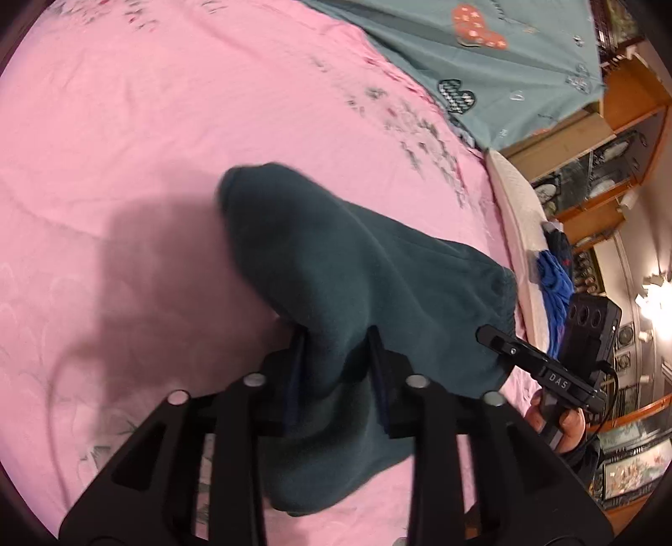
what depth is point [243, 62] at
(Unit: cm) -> 17.3 cm.
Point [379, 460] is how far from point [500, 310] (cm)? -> 16.1 cm.
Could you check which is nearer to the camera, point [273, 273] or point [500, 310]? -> Point [273, 273].
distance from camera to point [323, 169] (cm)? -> 19.6 cm.
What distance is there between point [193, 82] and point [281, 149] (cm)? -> 9.4 cm.
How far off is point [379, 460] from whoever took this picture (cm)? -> 11.8 cm.
